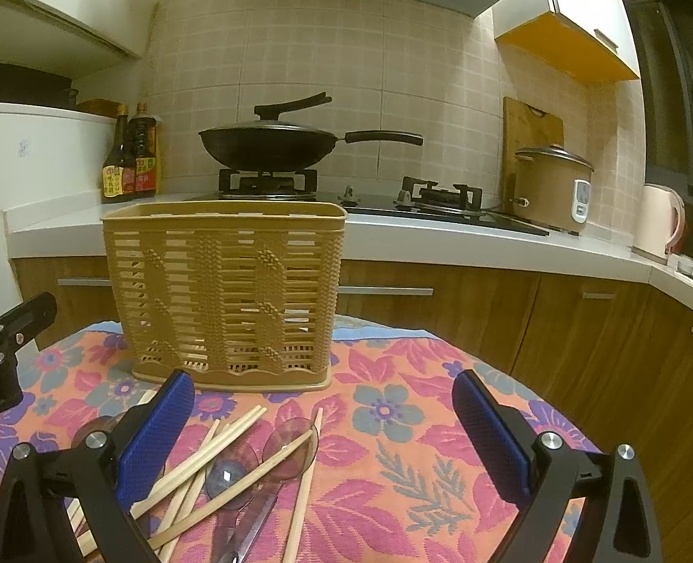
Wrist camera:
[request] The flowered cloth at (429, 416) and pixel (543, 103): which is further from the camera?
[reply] pixel (543, 103)
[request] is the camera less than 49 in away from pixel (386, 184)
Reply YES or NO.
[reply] YES
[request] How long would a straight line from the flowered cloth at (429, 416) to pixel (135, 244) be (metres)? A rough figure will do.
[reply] approximately 0.26 m
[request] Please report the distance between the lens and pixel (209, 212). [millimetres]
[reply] approximately 250 mm
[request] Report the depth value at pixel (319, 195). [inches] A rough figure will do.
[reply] approximately 29 in
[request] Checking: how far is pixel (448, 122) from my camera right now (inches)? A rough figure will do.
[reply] approximately 37 in
